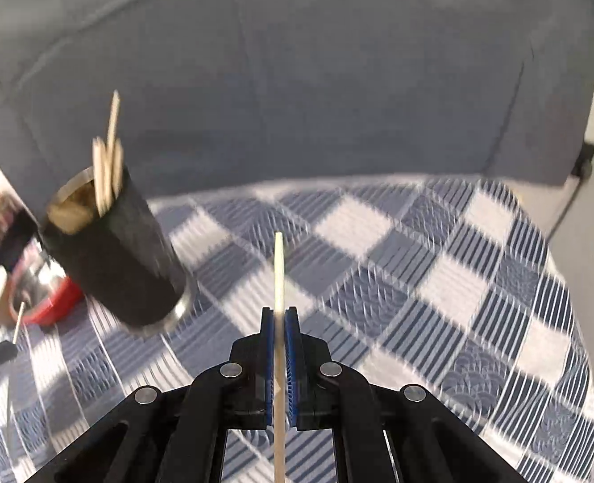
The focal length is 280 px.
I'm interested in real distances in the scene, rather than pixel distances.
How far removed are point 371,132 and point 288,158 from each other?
119mm

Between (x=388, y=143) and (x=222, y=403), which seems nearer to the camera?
(x=222, y=403)

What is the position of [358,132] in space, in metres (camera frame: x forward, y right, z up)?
(0.329, 0.081, 0.140)

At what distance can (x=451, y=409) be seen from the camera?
19.1 cm

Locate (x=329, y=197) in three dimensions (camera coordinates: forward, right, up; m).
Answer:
(0.379, 0.046, 0.062)

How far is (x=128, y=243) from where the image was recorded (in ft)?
0.631

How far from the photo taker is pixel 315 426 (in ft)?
0.218

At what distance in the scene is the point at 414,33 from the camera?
0.220 metres

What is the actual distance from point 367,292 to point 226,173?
0.827 ft

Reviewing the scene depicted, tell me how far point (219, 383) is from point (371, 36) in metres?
0.327

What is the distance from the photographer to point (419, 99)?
0.939ft

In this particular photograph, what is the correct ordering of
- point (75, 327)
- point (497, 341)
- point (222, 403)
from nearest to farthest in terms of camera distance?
point (222, 403), point (497, 341), point (75, 327)

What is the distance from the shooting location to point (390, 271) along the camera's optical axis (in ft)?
0.977

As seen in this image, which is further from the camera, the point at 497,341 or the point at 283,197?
the point at 283,197

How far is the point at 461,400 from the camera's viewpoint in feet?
0.636

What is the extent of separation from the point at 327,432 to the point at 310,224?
0.244 metres

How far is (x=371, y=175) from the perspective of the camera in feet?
1.261

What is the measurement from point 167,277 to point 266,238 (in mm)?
137

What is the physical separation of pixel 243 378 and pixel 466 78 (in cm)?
38.5

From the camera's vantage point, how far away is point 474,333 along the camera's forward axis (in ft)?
0.773

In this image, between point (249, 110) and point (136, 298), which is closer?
point (136, 298)

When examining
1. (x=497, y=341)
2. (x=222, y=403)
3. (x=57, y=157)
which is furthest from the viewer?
(x=57, y=157)

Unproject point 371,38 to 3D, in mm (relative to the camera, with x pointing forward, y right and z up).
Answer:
(231, 87, 221)
